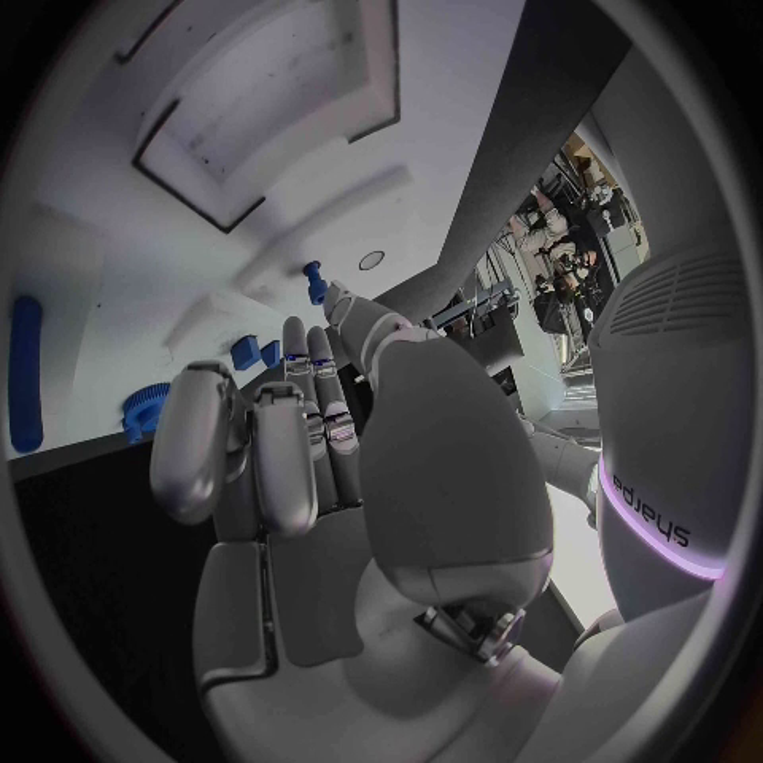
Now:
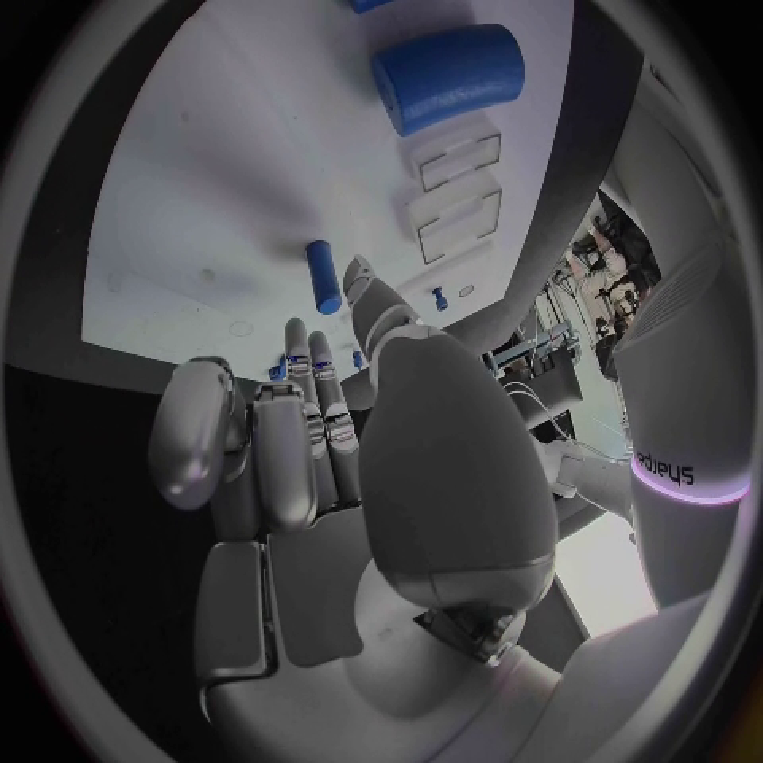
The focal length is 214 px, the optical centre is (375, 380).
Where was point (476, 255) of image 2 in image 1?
[379, 196]
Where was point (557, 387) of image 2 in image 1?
[497, 344]
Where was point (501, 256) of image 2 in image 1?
[431, 201]
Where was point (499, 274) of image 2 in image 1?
[430, 230]
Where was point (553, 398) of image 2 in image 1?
[494, 355]
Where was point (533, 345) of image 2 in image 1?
[472, 305]
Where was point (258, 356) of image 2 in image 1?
[98, 415]
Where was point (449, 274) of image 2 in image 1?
[329, 237]
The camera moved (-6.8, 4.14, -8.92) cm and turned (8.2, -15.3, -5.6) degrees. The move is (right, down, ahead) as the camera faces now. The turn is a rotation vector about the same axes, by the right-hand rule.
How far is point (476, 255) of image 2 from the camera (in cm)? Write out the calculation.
In image 1: (379, 196)
Lens distortion: too large to triangulate
Depth ≈ 19.4 cm
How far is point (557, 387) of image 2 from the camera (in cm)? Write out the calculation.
In image 1: (497, 344)
Lens distortion: too large to triangulate
Depth ≈ 113.7 cm
